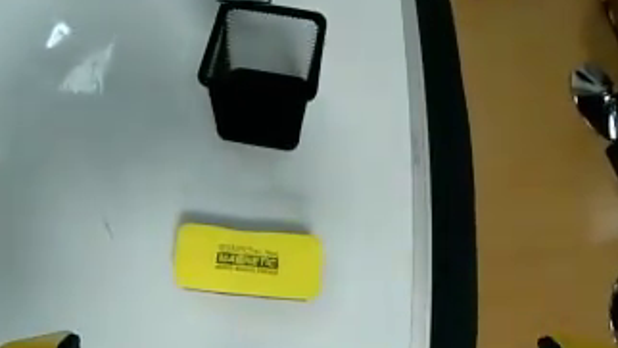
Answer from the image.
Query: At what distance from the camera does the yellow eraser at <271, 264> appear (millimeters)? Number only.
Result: 290
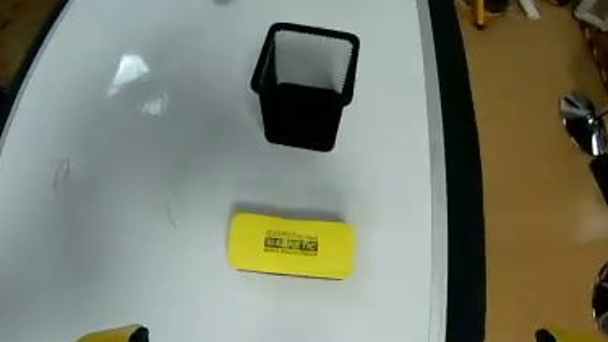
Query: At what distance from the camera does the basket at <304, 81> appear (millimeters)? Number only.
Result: 340
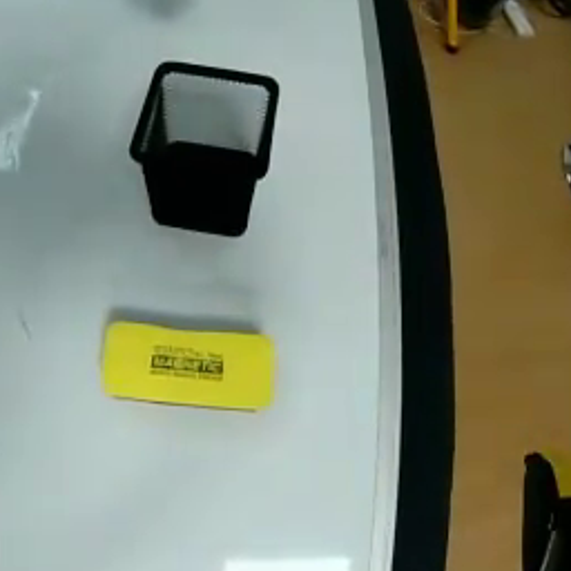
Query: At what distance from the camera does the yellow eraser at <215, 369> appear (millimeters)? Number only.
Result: 290
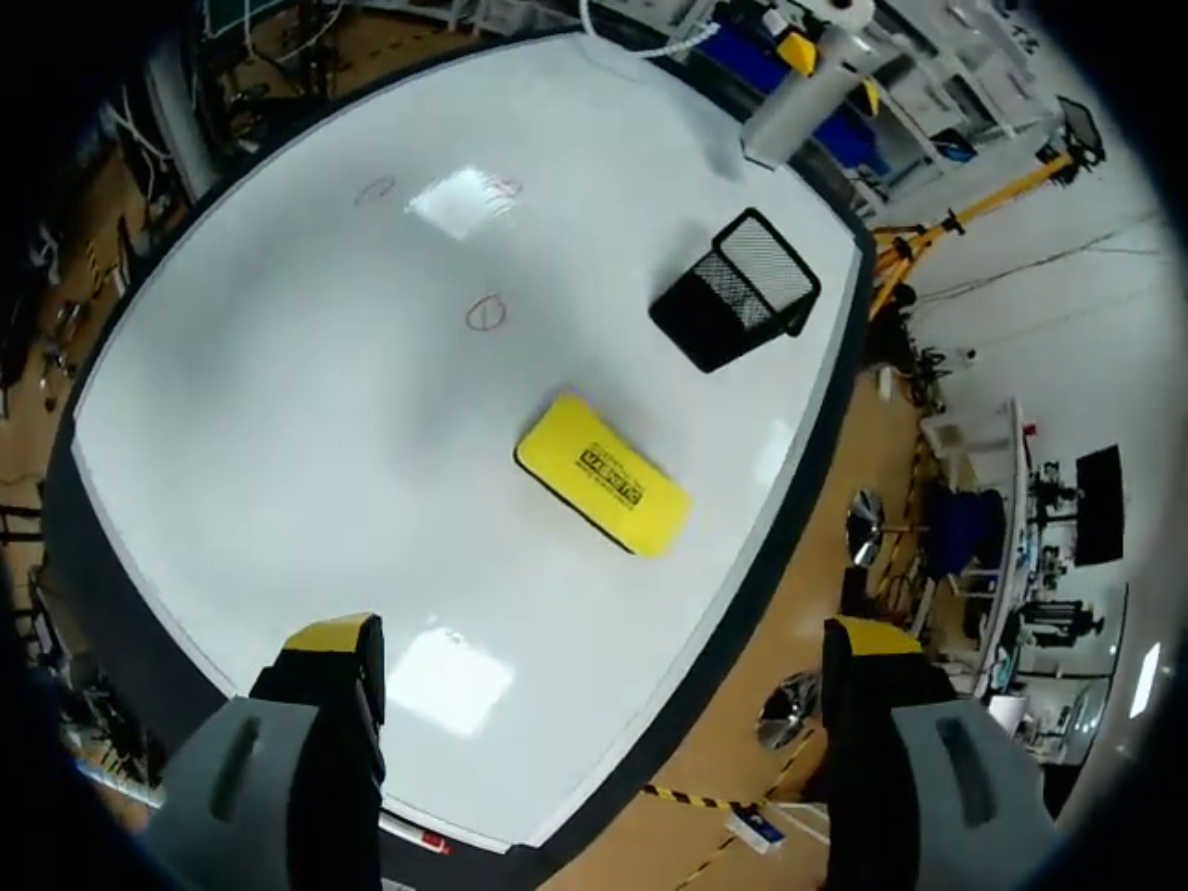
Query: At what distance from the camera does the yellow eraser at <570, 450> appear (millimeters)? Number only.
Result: 227
